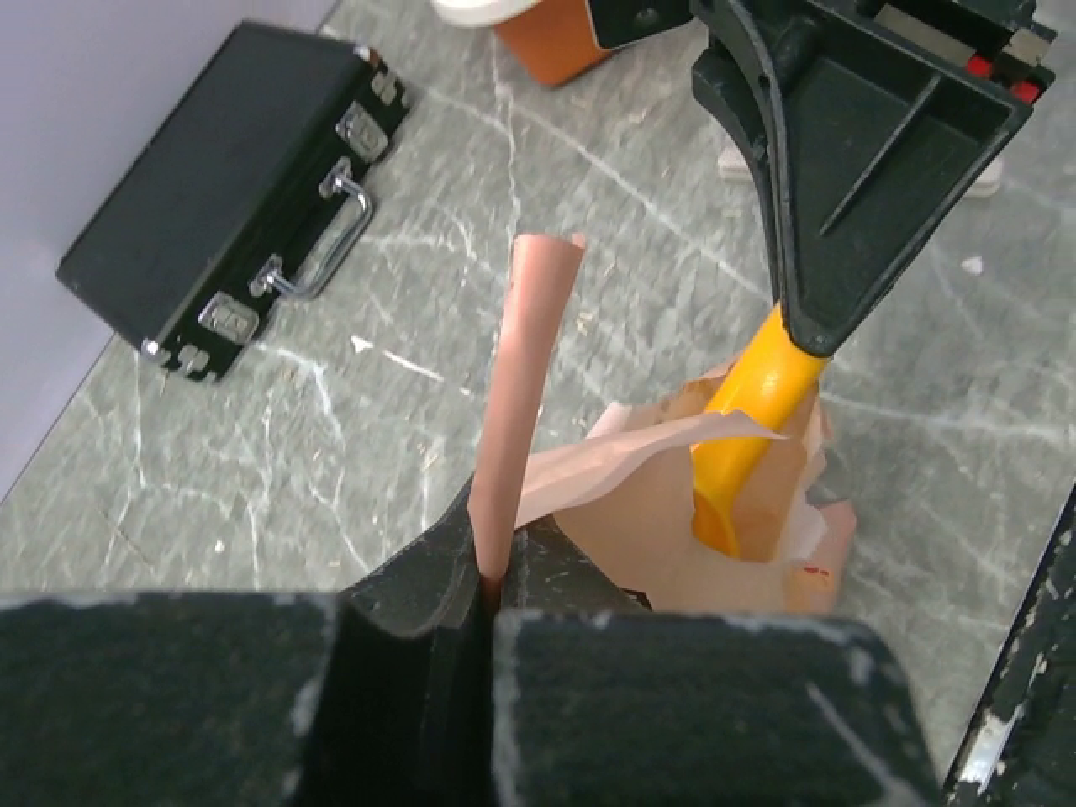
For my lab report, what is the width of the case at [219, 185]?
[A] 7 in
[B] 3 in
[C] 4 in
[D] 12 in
[D]
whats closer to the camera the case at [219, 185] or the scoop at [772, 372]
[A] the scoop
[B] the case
[A]
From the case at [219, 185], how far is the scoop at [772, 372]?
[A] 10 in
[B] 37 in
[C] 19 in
[C]
